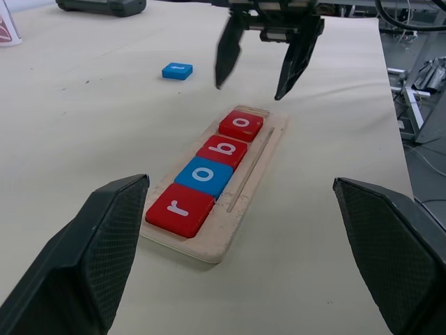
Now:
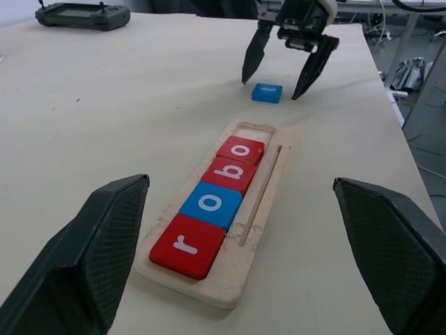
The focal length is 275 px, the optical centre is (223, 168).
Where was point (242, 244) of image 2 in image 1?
[230, 210]
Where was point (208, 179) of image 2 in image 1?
[202, 154]
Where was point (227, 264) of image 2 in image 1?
[214, 227]
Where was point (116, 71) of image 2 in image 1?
[128, 55]
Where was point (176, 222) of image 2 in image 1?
[172, 189]
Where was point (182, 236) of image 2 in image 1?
[175, 201]
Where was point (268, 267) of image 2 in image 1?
[253, 233]
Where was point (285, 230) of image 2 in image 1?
[272, 203]
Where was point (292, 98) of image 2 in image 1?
moved
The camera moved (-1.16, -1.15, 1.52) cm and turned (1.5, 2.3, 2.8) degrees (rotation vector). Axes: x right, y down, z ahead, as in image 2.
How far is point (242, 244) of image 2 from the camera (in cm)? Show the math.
Match in image 1: (230, 210)
Lens distortion: small
Without the rotation = (230, 210) rotated by (-1.5, -2.3, -2.8) degrees = (221, 217)
Disparity in y = 217 - 244 = -27 px
Pixels from centre = 217 - 168 = 49 px
Depth = (focal length * move down - pixels from centre * move ahead) / disparity = (275 * (-1.15) - 49 * 1.52) / (-27) = (-316.25 - 74.48) / (-27) = -390.73 / (-27) = 14.5 cm
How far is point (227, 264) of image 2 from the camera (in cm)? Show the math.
Match in image 1: (214, 227)
Lens distortion: small
Without the rotation = (214, 227) rotated by (-1.5, -2.3, -2.8) degrees = (206, 235)
Disparity in y = 235 - 264 = -29 px
Pixels from centre = 235 - 168 = 67 px
Depth = (focal length * move down - pixels from centre * move ahead) / disparity = (275 * (-1.15) - 67 * 1.52) / (-29) = (-316.25 - 101.84) / (-29) = -418.09 / (-29) = 14.4 cm
